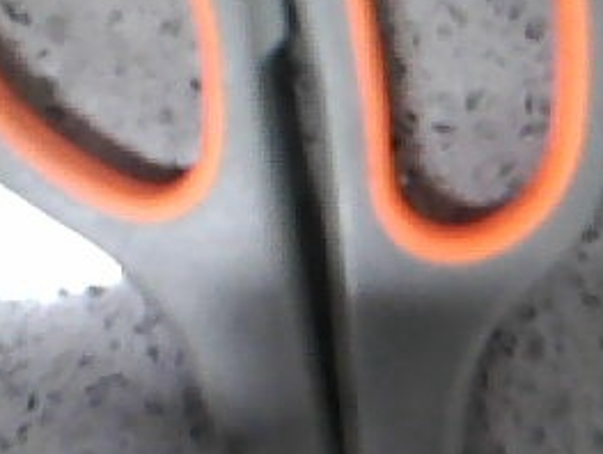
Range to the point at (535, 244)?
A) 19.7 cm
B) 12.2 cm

B)

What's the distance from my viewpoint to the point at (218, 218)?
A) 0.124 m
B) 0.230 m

A)

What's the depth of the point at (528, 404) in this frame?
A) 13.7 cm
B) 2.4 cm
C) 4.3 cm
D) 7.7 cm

A)

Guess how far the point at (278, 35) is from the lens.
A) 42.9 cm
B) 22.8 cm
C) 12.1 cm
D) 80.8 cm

C)

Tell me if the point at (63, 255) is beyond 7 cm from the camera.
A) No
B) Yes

B)

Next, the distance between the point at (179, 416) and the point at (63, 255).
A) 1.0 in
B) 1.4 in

A)

